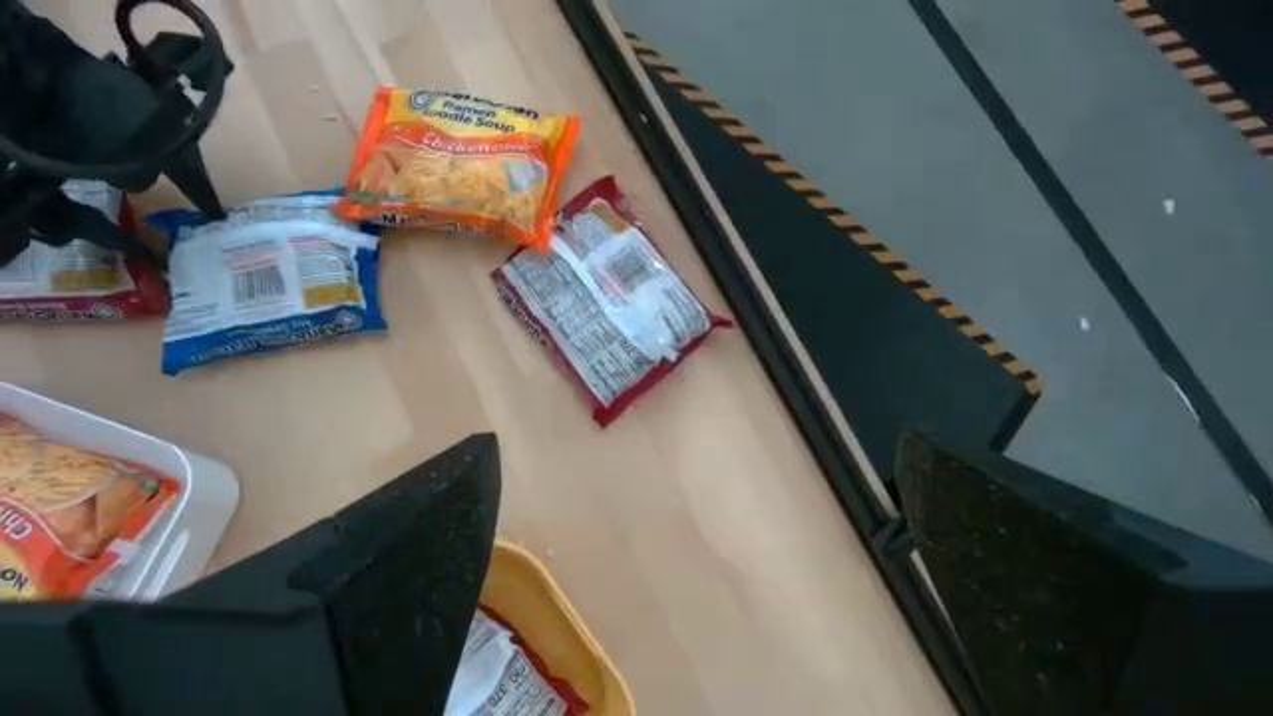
To pass between the orange packet at 462,158 and the blue packet at 271,267 without going around either, which side of the blue packet at 271,267 should the fingers skim past, right or left?
Right.

Scanning upward from the bottom edge of the image, which of the orange packet at 462,158 or the blue packet at 271,267 do you hit first?
The blue packet.

Along the camera's left-right direction, which way would the blue packet at 271,267 have to move to get farther from the orange packet at 462,158: right or left?
Left.

